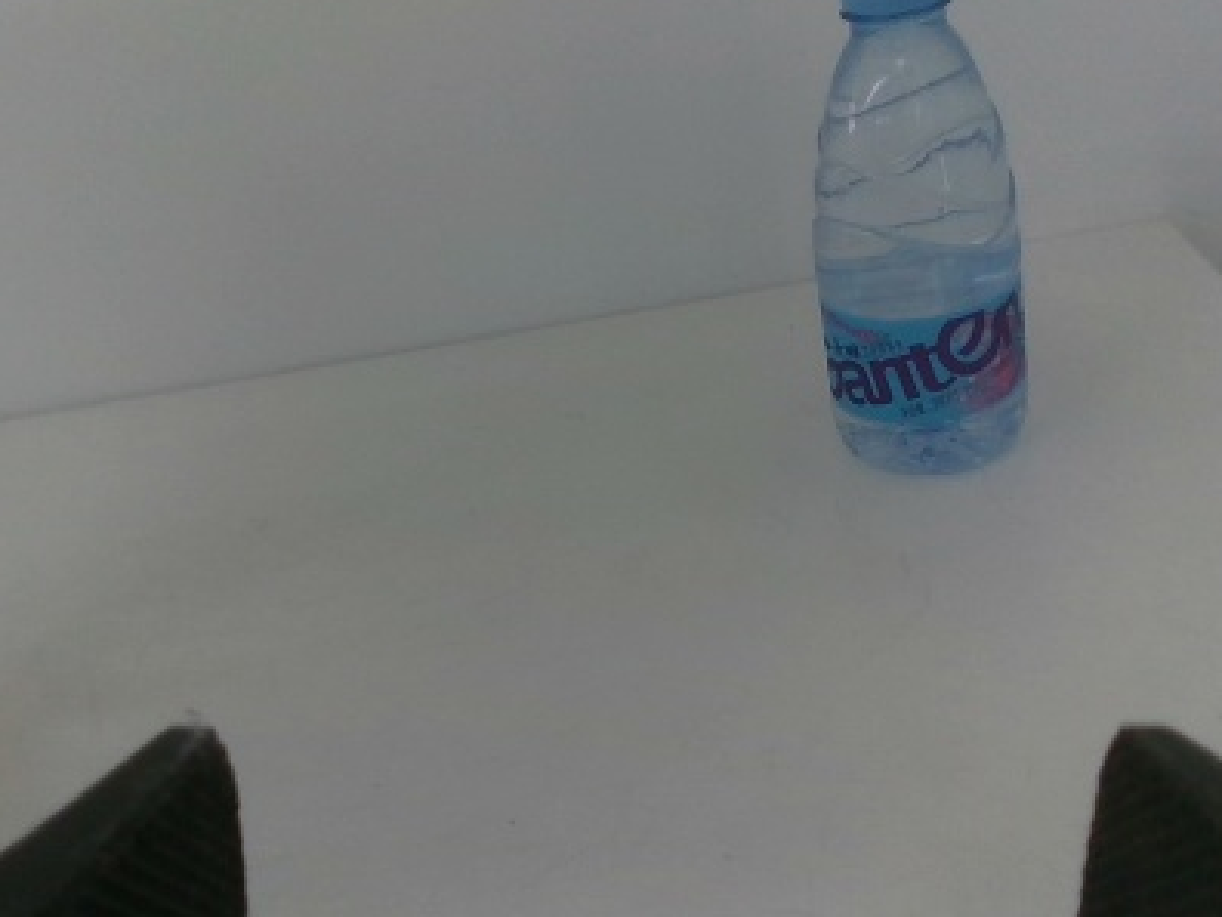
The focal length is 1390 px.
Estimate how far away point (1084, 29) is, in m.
0.57
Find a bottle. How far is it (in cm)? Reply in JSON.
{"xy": [914, 180], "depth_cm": 42.5}
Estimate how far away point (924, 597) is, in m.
0.41
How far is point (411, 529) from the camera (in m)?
0.50
